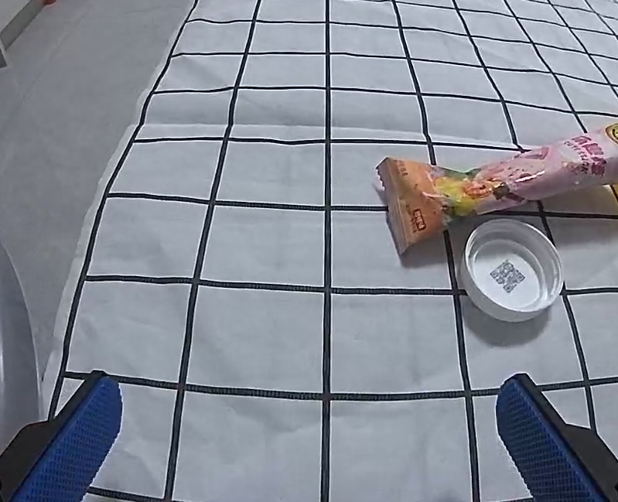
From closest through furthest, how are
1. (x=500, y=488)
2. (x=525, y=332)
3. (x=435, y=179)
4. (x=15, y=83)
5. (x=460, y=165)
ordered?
1. (x=500, y=488)
2. (x=525, y=332)
3. (x=435, y=179)
4. (x=460, y=165)
5. (x=15, y=83)

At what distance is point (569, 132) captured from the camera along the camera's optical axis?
0.222 meters

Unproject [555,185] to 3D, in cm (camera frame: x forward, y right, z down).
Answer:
(16.8, 9.7, -2.6)

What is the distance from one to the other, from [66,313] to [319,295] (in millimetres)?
94

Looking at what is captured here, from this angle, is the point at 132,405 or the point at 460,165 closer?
the point at 132,405

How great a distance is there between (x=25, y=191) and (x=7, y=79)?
1.642 feet

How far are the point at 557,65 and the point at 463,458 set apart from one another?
252 mm

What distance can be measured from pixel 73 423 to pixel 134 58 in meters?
1.175

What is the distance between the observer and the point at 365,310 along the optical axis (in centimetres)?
16.4

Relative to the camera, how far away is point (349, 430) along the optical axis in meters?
0.141

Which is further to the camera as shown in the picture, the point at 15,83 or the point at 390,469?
the point at 15,83

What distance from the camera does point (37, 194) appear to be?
802 millimetres

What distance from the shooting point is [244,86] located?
236mm

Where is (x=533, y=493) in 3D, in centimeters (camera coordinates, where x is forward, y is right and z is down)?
(8.4, 4.8, 5.2)

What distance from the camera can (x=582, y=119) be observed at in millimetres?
229

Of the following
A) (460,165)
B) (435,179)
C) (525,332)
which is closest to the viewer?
(525,332)

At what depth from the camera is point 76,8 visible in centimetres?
126.8

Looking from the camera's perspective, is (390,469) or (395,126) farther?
(395,126)

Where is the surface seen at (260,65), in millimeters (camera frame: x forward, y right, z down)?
(249, -27, -103)

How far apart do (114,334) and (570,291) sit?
0.568ft

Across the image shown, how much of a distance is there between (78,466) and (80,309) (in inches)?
3.48

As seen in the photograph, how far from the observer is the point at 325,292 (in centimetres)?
16.8

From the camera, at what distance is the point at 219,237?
0.593 feet
